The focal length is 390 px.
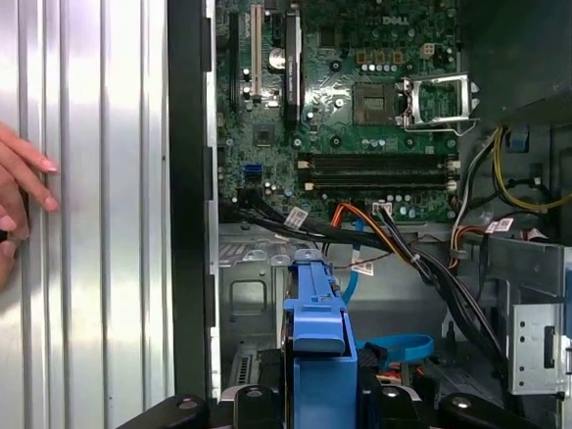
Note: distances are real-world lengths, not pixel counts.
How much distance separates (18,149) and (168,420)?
1.236 feet

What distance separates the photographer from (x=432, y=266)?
1.101 feet

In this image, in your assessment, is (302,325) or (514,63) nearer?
(302,325)

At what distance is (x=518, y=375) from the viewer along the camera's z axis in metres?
0.25

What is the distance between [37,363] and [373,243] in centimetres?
35.9

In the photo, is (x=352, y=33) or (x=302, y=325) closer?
(x=302, y=325)

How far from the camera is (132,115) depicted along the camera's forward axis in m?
0.40

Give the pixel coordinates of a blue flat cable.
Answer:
(404, 349)

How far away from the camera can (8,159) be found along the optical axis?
36.1 cm

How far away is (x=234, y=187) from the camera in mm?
380

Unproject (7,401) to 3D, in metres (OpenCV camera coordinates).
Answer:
(-0.285, 0.191, 0.395)

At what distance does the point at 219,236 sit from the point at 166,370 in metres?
0.15

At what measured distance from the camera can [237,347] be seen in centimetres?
39.9

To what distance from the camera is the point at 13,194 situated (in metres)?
0.36

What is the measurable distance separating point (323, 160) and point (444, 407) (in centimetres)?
29.3

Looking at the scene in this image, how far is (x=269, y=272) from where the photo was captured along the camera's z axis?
0.40 m

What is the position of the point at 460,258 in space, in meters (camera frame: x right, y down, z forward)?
(0.165, 0.041, 0.364)

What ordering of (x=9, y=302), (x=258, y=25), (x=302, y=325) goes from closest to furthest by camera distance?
(x=302, y=325) → (x=258, y=25) → (x=9, y=302)
